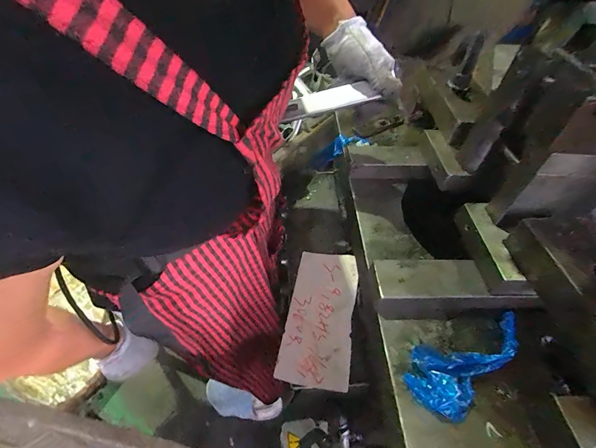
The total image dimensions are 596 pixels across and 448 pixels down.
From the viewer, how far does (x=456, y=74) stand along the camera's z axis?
0.521 meters

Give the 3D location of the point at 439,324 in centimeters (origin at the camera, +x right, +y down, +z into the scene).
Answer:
(16.1, 11.4, 35.3)

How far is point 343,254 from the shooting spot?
50.5 cm

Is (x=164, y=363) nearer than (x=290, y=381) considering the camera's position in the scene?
No

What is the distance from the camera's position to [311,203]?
0.604 m

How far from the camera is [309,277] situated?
0.495m

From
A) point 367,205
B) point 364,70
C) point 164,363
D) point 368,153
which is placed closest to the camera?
point 364,70

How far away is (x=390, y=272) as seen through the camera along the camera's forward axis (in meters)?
0.361

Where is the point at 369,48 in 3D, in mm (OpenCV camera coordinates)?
(82, -200, 353)

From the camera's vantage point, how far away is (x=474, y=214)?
1.254ft

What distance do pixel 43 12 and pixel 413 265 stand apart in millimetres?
366

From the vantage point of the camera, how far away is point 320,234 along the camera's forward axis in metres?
0.557

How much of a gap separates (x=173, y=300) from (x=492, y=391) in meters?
0.342

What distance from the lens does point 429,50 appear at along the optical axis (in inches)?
42.24

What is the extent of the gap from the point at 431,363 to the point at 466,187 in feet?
0.841

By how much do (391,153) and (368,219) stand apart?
14.1cm

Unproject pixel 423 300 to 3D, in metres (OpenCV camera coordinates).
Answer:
(0.139, 0.085, 0.344)

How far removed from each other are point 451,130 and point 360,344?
1.155ft

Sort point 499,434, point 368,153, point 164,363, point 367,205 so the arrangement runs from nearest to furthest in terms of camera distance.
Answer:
point 499,434
point 367,205
point 368,153
point 164,363

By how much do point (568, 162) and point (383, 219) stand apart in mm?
213

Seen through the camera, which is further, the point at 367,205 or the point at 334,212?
the point at 334,212

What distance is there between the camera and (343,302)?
1.517ft

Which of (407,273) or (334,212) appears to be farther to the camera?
(334,212)
